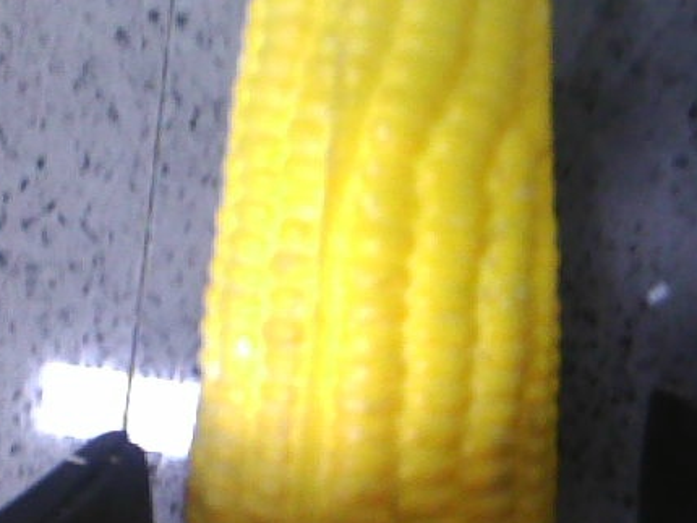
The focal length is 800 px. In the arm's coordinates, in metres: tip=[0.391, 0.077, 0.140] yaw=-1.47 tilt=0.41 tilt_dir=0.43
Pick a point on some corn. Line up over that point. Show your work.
Corn: pixel (375, 473)
Spot straight below the gripper: (406, 483)
Error right in the picture ≈ 0.000 m
Error up in the picture ≈ 0.007 m
Picture right, in the arm's axes = (cos(yaw), sin(yaw)) = (cos(-1.47), sin(-1.47)) = (0.101, -0.995)
Picture up, in the arm's axes = (-sin(yaw), cos(yaw)) = (0.995, 0.101)
Move = error right × picture right + error up × picture up = 0.000 × (0.101, -0.995) + 0.007 × (0.995, 0.101) = (0.007, 0.001) m
New position = tip + move = (0.391, 0.077) + (0.007, 0.001) = (0.398, 0.078) m
Distance to move = √(0.007² + 0.001²) = 0.007 m
Lined up before moving (within 0.02 m)? 0.007 < 0.02, so yes
